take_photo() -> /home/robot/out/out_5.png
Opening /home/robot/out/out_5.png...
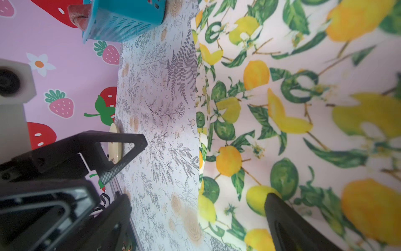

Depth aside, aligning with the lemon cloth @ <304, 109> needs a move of 6.4 centimetres right and 5.7 centimetres up.
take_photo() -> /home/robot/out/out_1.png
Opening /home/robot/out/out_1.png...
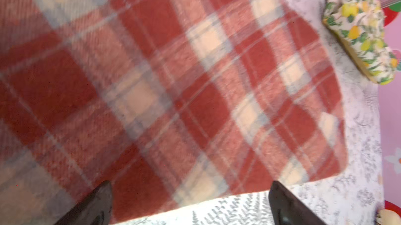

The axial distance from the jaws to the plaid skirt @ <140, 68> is 6.9 centimetres.
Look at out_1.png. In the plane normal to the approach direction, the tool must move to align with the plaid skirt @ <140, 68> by 4.0 centimetres left and 4.5 centimetres up.
